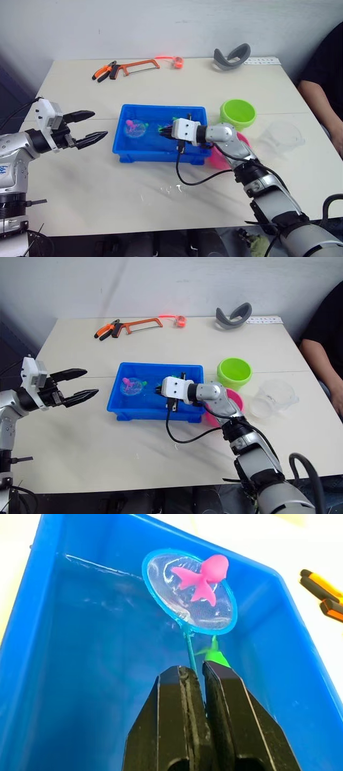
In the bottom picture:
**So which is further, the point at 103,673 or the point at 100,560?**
the point at 100,560

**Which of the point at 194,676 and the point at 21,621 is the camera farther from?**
the point at 21,621

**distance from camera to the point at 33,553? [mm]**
139 mm

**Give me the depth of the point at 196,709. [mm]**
68 mm

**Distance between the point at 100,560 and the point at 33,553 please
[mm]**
99 mm

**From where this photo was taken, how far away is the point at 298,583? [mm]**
540 mm

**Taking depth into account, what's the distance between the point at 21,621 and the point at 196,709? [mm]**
85 mm

